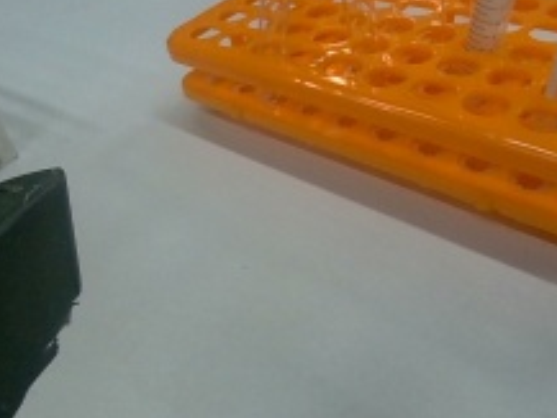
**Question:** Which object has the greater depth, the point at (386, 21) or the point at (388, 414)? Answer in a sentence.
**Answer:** The point at (386, 21) is further.

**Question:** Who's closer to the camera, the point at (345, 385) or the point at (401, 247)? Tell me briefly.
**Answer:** The point at (345, 385), I think.

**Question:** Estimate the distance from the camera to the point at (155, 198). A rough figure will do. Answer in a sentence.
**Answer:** The depth is 28 cm.

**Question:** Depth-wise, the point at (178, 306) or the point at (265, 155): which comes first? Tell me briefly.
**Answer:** The point at (178, 306), I think.

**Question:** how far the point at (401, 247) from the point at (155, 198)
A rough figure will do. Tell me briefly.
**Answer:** About 12 cm.

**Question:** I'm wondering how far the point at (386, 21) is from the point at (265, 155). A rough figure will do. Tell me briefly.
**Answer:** approx 9 cm

